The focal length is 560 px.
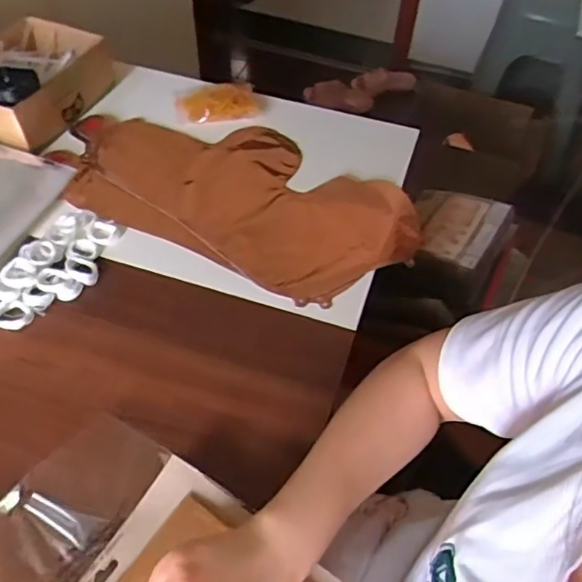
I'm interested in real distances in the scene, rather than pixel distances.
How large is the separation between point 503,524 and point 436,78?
7.776 feet

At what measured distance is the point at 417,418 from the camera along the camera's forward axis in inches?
17.41

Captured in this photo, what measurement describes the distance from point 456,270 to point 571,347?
58.4cm

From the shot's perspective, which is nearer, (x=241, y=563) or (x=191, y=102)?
(x=241, y=563)

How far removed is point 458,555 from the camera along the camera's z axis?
1.025 ft

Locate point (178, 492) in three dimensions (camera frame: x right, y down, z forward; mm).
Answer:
(-86, 154, 430)

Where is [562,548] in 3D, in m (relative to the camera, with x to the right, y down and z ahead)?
(0.132, 0.125, 0.274)

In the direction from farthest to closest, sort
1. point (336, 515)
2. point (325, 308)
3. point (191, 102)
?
point (191, 102), point (325, 308), point (336, 515)

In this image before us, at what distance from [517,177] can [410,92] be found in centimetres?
86.0

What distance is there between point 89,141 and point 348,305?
1.303 feet

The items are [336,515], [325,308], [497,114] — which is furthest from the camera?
[497,114]

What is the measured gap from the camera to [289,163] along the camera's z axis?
72.1cm

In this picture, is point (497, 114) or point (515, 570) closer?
point (515, 570)

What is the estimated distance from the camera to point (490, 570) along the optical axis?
29.6 cm

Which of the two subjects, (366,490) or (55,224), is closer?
(366,490)

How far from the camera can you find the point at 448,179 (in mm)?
1611

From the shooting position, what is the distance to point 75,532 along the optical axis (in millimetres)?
410

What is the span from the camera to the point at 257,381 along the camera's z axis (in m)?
0.530

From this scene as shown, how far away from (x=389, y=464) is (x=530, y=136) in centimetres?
150.2

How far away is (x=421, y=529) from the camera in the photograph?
55.3 cm

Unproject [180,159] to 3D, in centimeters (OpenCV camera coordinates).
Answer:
(-14.1, -16.8, 72.0)

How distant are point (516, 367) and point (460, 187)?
137.7cm

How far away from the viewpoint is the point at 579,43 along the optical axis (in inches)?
72.45
